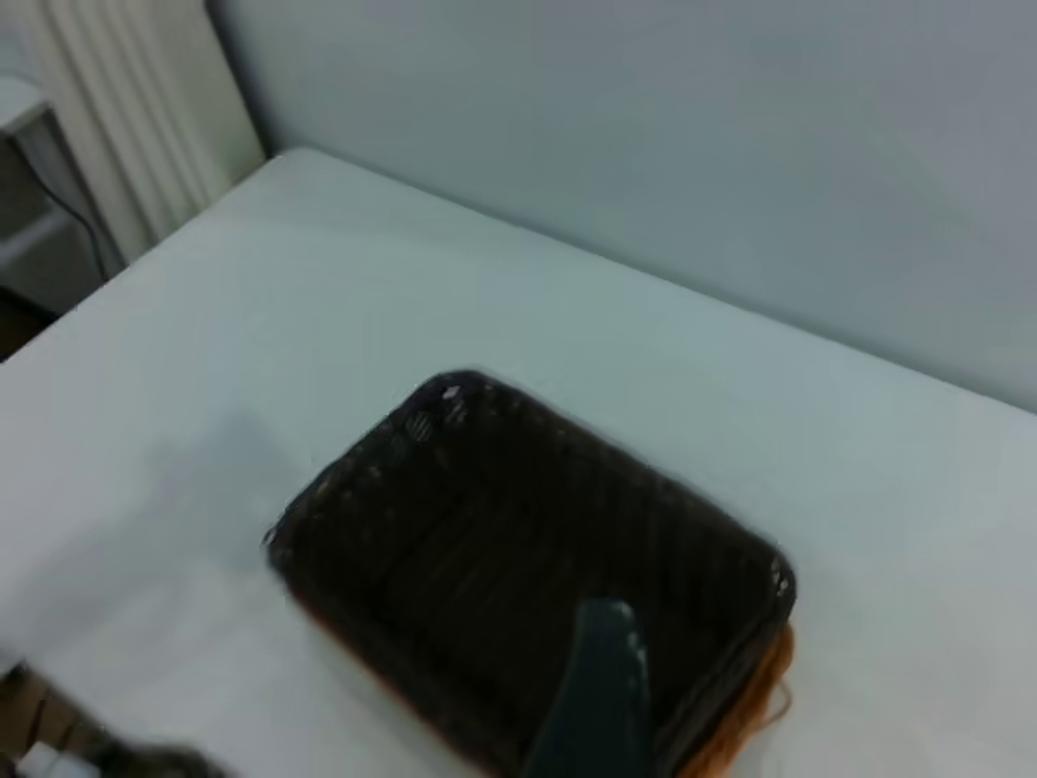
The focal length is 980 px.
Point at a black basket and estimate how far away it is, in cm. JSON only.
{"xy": [488, 553], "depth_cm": 73.1}
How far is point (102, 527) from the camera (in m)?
0.815
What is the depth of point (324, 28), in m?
0.956
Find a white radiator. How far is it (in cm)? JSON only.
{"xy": [132, 114], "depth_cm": 103.3}
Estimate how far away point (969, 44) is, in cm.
61.2
